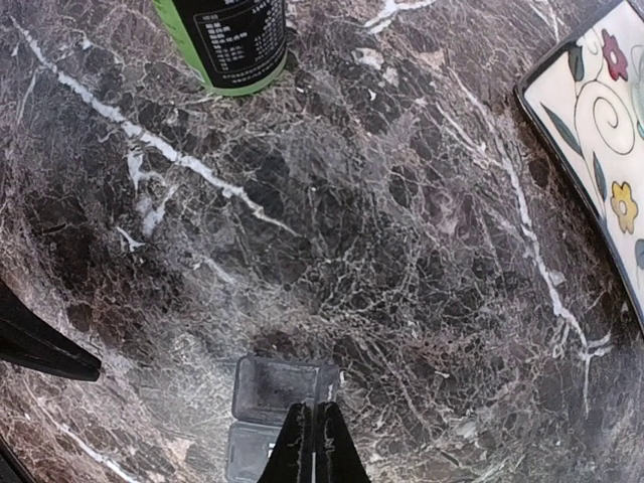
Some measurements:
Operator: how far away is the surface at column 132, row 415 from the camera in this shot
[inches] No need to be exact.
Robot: Depth: 6 inches.
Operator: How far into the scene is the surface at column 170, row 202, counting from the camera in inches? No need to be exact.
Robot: 6 inches.
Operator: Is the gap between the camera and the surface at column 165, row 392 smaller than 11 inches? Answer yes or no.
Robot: Yes.
